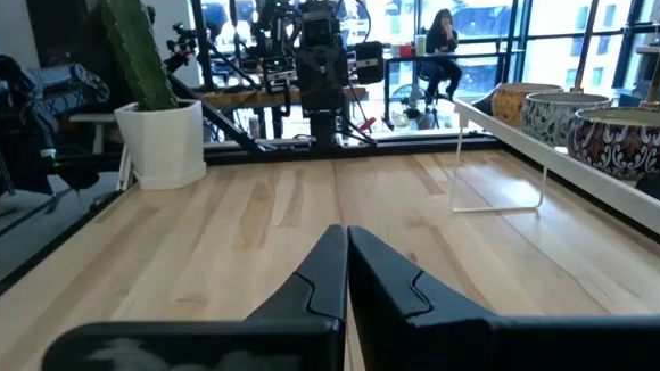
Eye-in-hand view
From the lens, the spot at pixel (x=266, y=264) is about 16.6 inches away.
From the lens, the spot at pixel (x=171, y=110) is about 23.7 inches away.
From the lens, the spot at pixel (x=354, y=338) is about 12.3 inches away.
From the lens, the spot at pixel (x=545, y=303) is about 13.4 inches away.
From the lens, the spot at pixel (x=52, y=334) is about 13.0 inches away.
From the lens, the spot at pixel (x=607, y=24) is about 138.0 inches away.
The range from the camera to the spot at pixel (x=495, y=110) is 14.3 inches.
